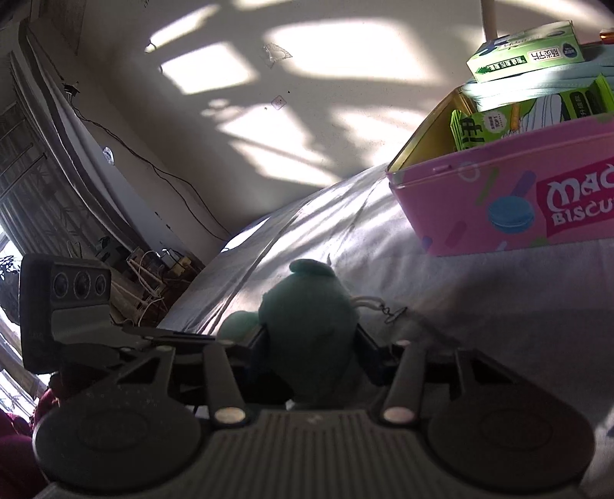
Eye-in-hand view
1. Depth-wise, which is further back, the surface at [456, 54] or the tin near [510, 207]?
surface at [456, 54]
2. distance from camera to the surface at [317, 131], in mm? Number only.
540
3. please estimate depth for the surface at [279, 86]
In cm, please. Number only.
49.2
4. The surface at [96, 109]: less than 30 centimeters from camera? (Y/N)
N
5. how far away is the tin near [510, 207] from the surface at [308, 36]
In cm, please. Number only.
46.4
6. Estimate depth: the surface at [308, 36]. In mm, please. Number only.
384
